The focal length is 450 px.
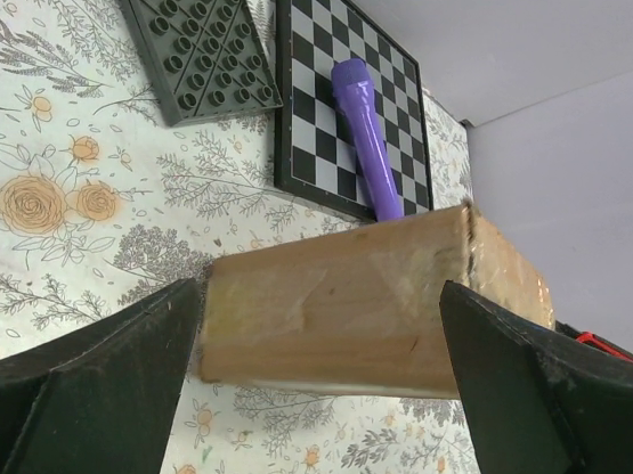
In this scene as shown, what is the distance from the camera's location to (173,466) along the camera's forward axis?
0.325 meters

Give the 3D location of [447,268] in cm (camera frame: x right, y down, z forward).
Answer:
(6.6, 1.6, 22.5)

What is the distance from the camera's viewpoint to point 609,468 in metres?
0.064

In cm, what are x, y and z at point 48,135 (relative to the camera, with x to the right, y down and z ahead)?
(-18.2, -6.9, 30.5)

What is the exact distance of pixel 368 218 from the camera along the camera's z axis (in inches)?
21.45

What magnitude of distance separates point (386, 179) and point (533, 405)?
453 mm

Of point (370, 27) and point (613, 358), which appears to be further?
point (370, 27)

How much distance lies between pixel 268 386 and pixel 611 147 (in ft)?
2.486

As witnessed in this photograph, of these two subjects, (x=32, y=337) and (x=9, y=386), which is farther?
(x=32, y=337)

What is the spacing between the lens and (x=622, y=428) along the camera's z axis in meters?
0.060

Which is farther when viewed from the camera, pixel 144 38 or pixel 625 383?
pixel 144 38

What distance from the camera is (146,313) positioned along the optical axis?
0.110 metres

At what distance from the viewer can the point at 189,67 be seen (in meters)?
0.384

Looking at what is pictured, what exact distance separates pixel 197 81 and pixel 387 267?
9.86 inches

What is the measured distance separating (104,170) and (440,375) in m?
0.271

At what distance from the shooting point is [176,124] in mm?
384

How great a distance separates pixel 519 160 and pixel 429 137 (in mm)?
230

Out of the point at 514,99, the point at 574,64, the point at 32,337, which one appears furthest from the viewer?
the point at 514,99

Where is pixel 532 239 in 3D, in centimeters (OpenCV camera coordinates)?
(40.0, 0.5, 81.8)

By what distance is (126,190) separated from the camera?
13.34 inches

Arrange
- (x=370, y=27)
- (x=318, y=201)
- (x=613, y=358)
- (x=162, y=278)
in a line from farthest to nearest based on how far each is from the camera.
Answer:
(x=370, y=27)
(x=318, y=201)
(x=162, y=278)
(x=613, y=358)

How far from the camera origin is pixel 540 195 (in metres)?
0.827

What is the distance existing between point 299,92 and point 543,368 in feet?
1.466
